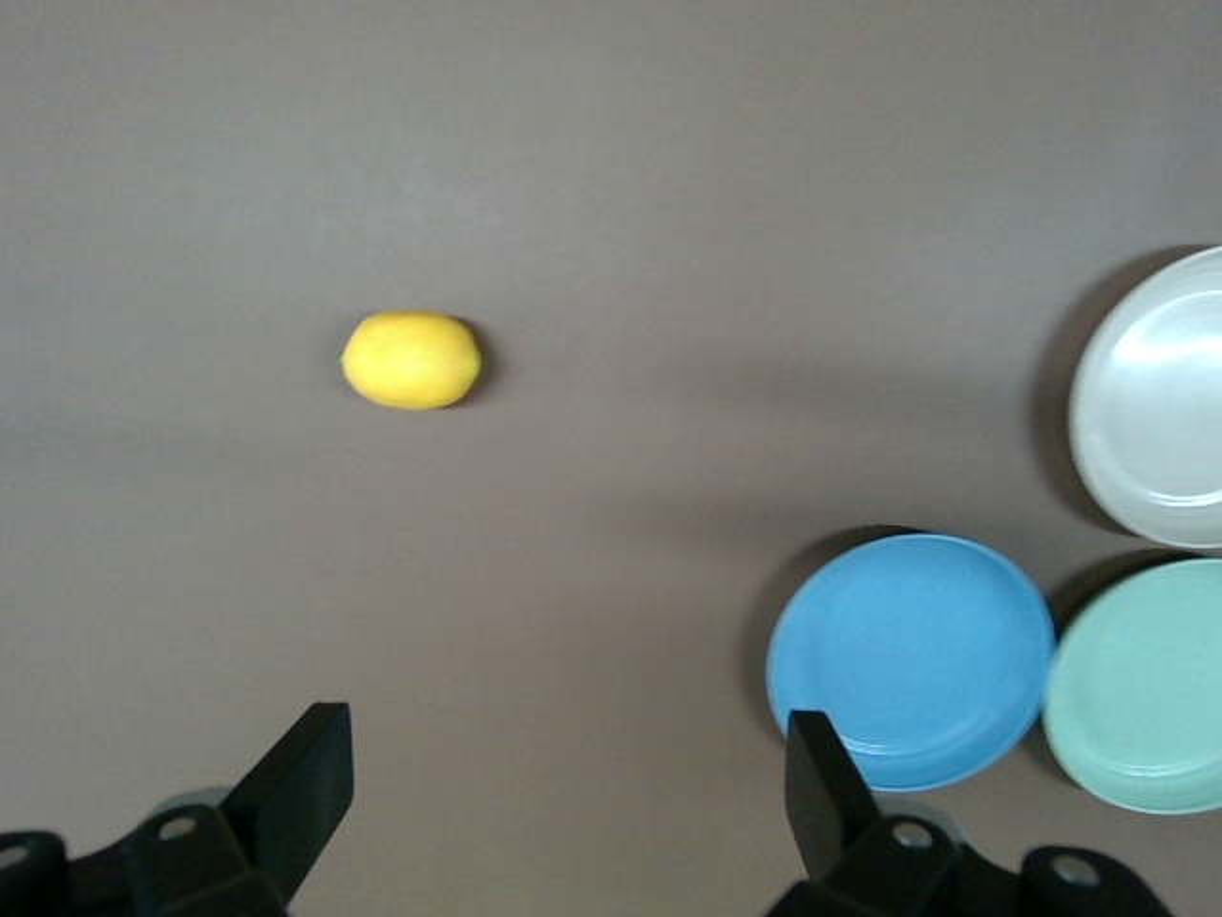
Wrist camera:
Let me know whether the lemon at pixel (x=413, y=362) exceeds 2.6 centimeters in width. yes
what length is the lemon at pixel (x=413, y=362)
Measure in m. Approximately 0.086 meters.
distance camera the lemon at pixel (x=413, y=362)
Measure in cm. Approximately 45.2 centimeters.
